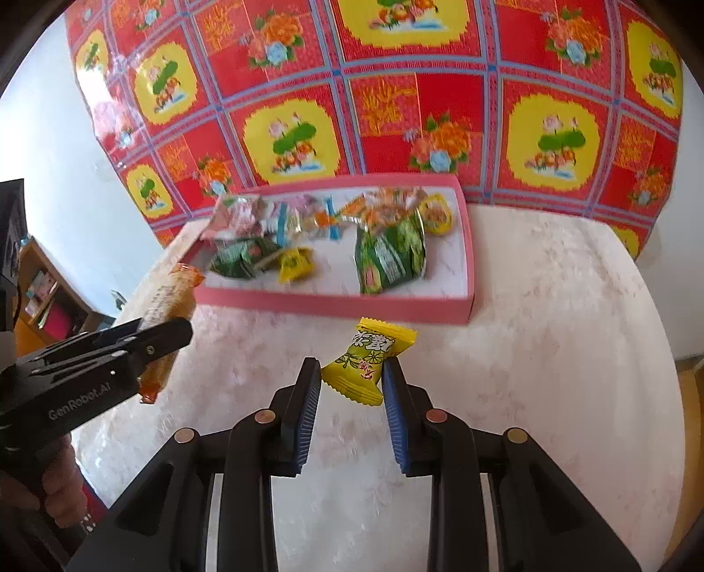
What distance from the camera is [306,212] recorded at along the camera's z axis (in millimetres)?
270

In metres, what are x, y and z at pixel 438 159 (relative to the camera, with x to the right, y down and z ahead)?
(0.092, -0.145, 0.251)

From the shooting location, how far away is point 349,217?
0.252m

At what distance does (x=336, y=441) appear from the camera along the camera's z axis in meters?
0.146

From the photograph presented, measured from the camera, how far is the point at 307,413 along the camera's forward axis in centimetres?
8.4

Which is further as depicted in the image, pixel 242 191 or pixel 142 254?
pixel 142 254

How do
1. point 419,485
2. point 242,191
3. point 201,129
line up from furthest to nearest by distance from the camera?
point 242,191 > point 201,129 > point 419,485

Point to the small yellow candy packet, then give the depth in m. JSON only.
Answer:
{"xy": [364, 365], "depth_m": 0.113}

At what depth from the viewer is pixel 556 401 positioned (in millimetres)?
127

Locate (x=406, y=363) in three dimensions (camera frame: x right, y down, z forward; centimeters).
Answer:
(3.5, 4.5, 17.1)

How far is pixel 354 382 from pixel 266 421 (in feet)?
0.156

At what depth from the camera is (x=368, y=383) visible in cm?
10.9

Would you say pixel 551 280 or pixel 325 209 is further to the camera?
pixel 325 209

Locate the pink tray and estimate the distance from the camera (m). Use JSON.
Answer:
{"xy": [334, 305], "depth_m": 0.190}

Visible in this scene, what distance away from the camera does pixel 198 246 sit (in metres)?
0.273

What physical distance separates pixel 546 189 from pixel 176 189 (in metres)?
0.514

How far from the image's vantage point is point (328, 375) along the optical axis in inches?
4.55

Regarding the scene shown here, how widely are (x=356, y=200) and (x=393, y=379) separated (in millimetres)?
212

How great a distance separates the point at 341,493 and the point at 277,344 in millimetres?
118
